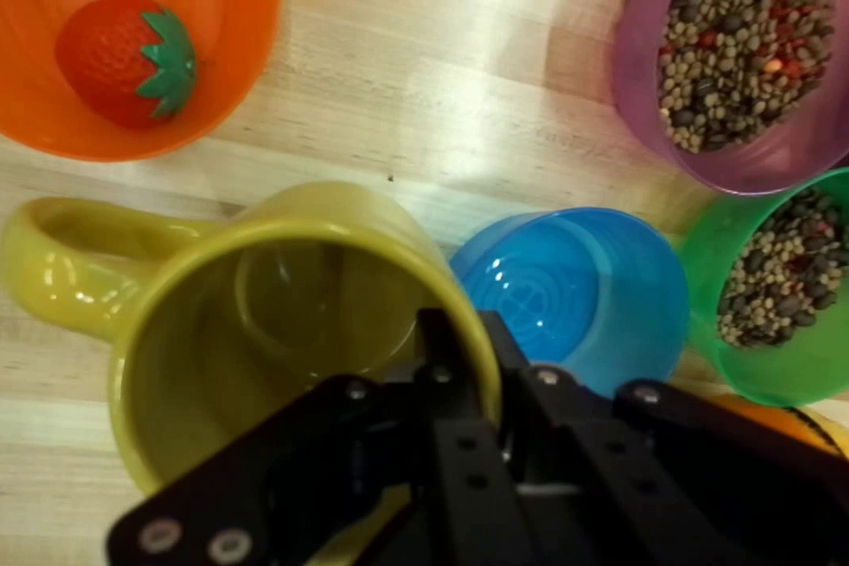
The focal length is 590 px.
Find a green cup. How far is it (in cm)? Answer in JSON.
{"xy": [803, 372], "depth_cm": 30.7}
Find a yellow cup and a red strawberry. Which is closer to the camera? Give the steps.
Yellow cup: at (293, 352), depth ≈ 22.1 cm
Red strawberry: at (108, 63), depth ≈ 19.4 cm
Comparison: 19.4 < 22.1
Answer: red strawberry
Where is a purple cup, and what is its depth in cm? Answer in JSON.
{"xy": [779, 167], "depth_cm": 27.2}
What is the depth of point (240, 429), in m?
0.184
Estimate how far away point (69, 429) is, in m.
0.283
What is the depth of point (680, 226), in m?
0.302
